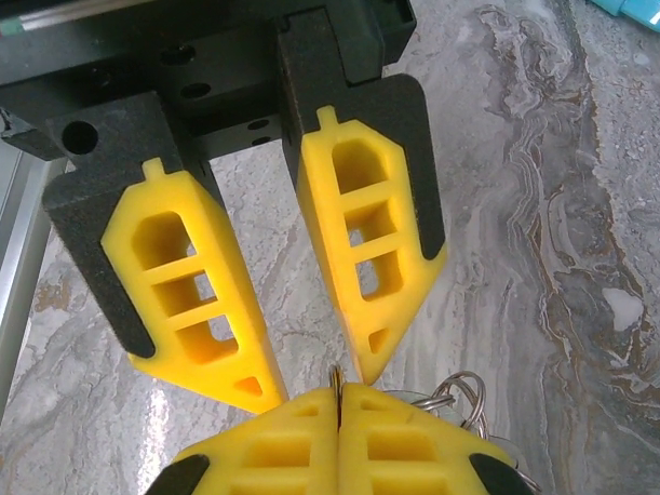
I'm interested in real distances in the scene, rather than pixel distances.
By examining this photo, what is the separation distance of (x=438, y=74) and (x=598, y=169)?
0.112 metres

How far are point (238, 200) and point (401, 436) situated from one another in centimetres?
18.3

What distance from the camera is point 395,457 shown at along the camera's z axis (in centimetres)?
7.3

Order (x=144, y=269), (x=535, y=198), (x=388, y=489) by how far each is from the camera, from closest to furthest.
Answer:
(x=388, y=489) < (x=144, y=269) < (x=535, y=198)

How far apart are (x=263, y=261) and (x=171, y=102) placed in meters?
0.130

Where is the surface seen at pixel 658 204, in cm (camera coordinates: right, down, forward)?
(17.9, -2.3, 22.6)

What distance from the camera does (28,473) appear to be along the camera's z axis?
177 millimetres

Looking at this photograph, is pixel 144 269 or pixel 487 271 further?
pixel 487 271

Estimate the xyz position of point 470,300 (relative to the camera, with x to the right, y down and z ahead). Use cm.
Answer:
(6.9, 2.6, 20.5)

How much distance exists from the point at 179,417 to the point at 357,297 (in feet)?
0.437

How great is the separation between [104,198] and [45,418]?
0.161m

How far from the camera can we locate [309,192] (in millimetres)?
89

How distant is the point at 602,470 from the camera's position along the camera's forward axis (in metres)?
0.172

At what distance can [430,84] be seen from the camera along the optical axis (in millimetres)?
266

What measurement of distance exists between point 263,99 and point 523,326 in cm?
16.1

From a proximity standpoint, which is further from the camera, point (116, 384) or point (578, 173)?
point (578, 173)

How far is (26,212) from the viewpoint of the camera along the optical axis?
235 millimetres

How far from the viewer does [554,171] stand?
0.776ft

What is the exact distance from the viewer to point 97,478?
6.91 inches

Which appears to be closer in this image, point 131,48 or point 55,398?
point 131,48

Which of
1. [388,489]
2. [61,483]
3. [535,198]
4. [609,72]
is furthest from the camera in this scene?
[609,72]

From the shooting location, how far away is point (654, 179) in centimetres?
23.3

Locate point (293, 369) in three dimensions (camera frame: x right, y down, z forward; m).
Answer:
(-0.017, 0.056, 0.193)
